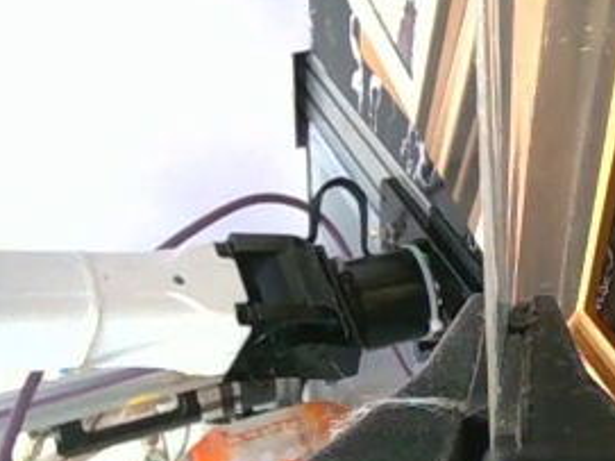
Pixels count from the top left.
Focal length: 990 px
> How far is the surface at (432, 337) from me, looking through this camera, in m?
Roughly 0.666 metres.
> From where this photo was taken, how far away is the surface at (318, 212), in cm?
Roughly 88.8 centimetres.
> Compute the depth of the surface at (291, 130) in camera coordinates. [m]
Roughly 0.930 metres.
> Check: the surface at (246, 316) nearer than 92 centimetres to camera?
Yes.
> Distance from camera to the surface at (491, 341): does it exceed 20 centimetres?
No.
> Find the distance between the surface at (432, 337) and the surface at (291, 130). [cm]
Roughly 32.5 centimetres.
